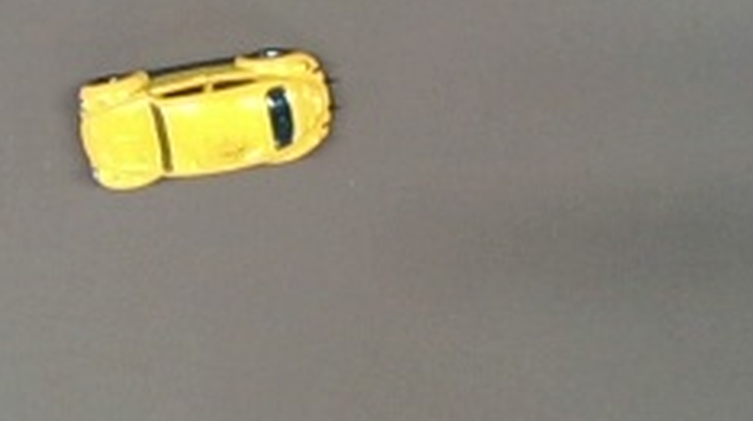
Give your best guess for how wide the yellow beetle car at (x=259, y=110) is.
About 45 millimetres
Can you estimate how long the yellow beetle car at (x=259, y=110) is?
About 104 millimetres
